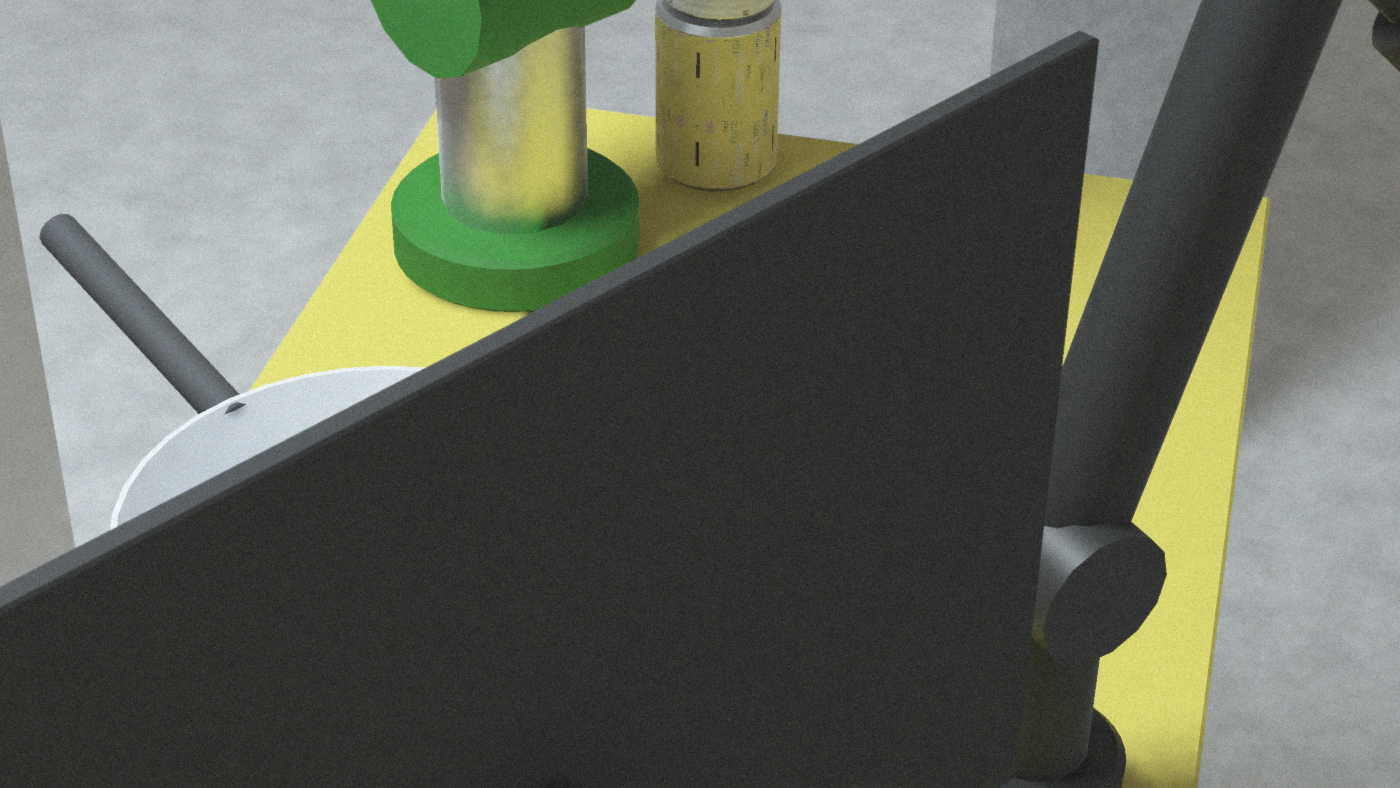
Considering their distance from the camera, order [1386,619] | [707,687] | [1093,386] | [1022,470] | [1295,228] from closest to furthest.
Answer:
[707,687], [1022,470], [1093,386], [1386,619], [1295,228]

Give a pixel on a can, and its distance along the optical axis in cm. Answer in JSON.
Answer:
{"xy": [716, 98], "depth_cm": 148.8}

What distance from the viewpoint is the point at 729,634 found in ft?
2.518

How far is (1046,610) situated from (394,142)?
2.183m

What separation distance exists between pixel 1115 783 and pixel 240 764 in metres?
0.542

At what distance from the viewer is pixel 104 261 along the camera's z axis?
1.340 m

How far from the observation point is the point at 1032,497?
2.843ft

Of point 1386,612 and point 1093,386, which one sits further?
point 1386,612

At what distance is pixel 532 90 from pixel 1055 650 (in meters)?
0.504

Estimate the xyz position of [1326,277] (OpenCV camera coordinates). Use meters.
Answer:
(0.704, -0.131, 2.864)

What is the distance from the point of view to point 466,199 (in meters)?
1.421

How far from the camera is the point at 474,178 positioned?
140.9cm

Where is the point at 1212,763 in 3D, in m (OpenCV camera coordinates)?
(0.449, 0.324, 2.235)

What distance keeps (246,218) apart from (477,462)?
2.354 meters

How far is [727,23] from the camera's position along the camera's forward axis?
57.88 inches

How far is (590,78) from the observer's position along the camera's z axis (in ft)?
10.560

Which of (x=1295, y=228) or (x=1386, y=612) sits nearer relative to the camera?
(x=1386, y=612)

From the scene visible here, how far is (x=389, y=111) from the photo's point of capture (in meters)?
3.147
